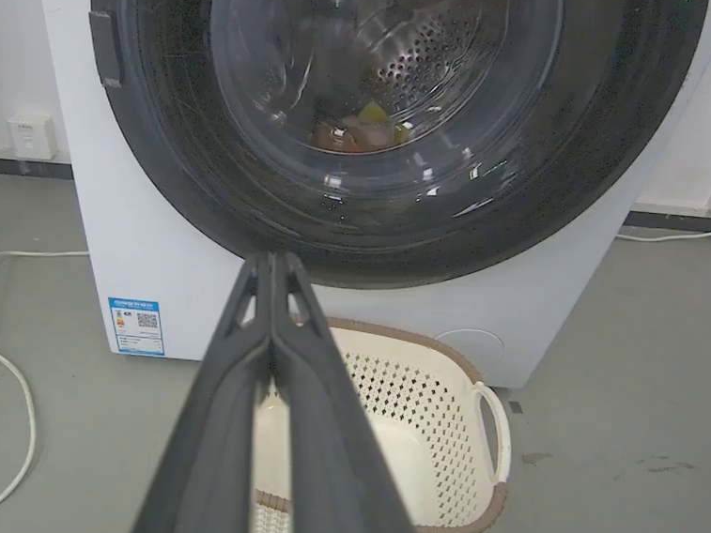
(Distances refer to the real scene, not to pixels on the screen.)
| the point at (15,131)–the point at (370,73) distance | 95.5 cm |
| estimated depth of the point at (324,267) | 50.2 cm |
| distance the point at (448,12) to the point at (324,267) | 27.6 cm |
